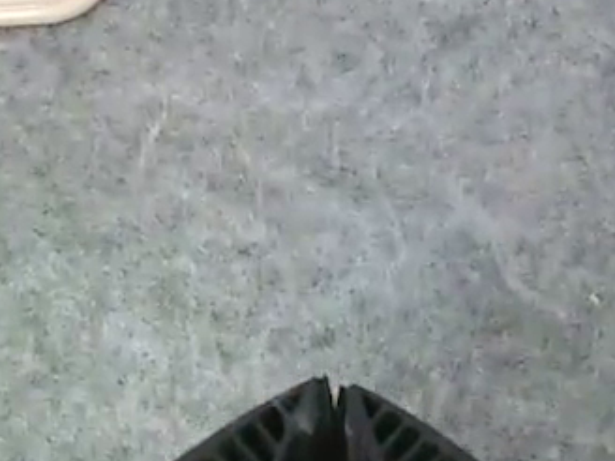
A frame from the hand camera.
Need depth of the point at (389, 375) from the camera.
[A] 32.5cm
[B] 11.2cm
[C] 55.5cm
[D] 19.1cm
[D] 19.1cm
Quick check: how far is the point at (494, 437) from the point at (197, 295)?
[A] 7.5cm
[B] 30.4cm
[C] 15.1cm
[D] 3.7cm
[A] 7.5cm
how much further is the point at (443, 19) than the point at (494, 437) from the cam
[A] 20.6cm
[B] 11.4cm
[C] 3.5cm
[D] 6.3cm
[C] 3.5cm
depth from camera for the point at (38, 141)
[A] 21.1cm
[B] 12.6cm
[A] 21.1cm
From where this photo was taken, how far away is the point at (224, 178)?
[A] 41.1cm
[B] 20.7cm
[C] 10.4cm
[B] 20.7cm
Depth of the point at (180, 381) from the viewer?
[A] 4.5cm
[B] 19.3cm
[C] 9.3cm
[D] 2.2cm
[B] 19.3cm
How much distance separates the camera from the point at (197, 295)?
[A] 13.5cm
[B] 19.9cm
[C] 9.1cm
[B] 19.9cm
